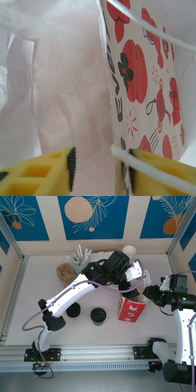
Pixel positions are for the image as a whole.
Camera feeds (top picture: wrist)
In the actual world, the point at 61,190 is how far from the point at 123,64 (m)? Digits only.
0.087
In the actual world, the point at 66,166 is how far from the point at 41,172 (m)? Digits only.
0.011
In the actual world, the point at 130,66 is how far from the point at 123,76 (m)? Digits only.
0.019
Find the distance between the point at 41,172 and the camera. In m, please. Digits only.
0.073
What distance is the point at 123,76 from the camera at (m)? Digits only.
0.112
Checking: how far is the point at 130,66 from my camera right now (m)? Digits only.
0.126
